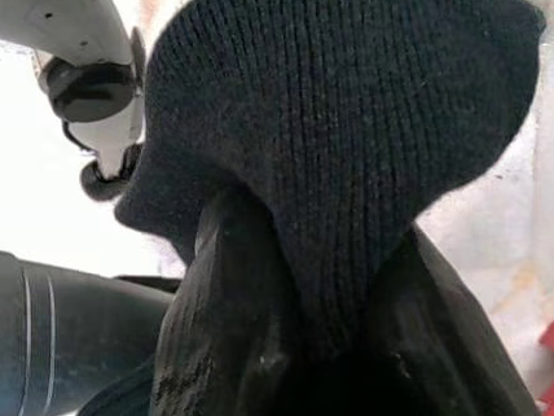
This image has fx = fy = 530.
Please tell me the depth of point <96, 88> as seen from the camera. 43 centimeters
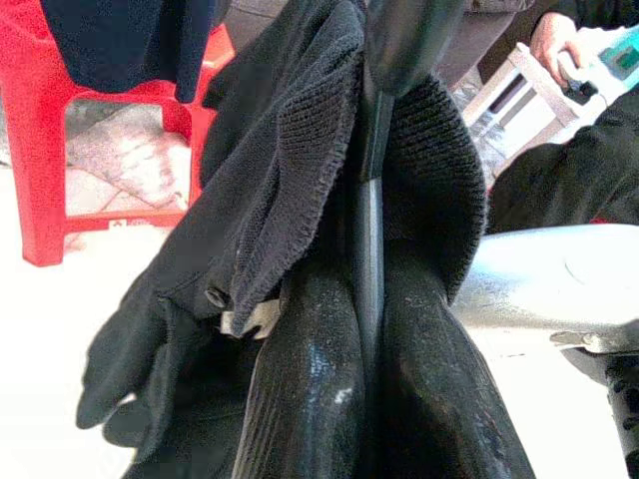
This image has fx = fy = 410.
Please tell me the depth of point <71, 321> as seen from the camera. 69 centimeters
